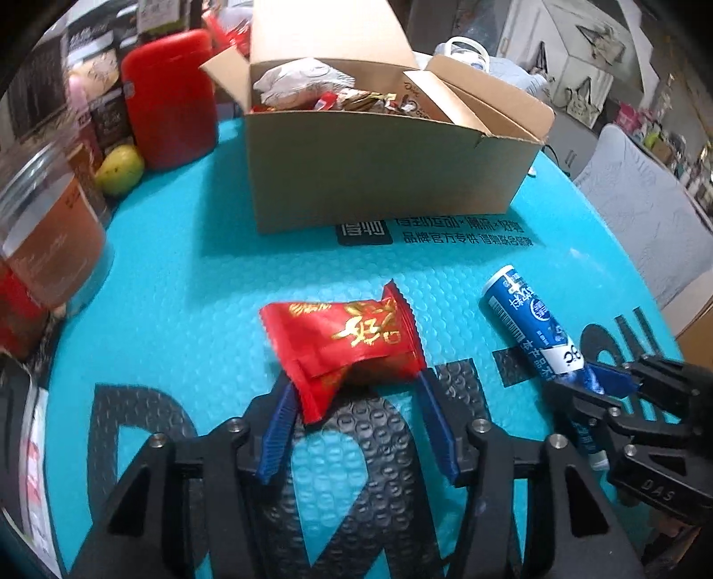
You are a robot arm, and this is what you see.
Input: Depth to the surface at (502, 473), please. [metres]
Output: Roughly 0.052m
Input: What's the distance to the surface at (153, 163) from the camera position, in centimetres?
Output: Roughly 20.6cm
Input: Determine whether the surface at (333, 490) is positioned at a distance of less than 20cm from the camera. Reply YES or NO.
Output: YES
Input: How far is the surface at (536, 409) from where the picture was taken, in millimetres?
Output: Roughly 125mm
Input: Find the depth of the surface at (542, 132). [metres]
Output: Roughly 0.162m
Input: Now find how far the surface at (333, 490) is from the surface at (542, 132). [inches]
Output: Roughly 11.6in
